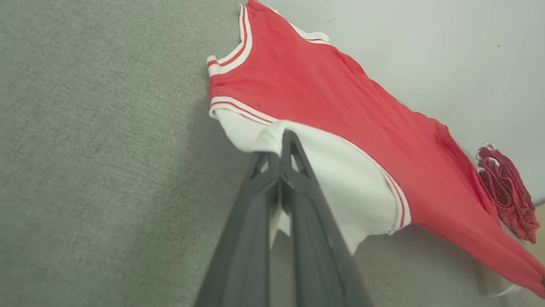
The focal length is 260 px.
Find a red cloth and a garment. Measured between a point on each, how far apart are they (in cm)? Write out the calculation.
Red cloth: pixel (500, 178), depth ≈ 47.0 cm
Garment: pixel (300, 84), depth ≈ 27.3 cm
Difference in the image plane ≈ 41.8 cm
Depth difference = 47.0 − 27.3 = 19.7 cm
Total distance = √(difference in the image plane² + depth difference²) = √(41.8² + 19.7²) = 46.2 cm
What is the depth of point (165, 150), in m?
0.170
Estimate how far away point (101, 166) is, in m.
0.145
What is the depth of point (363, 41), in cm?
63.8
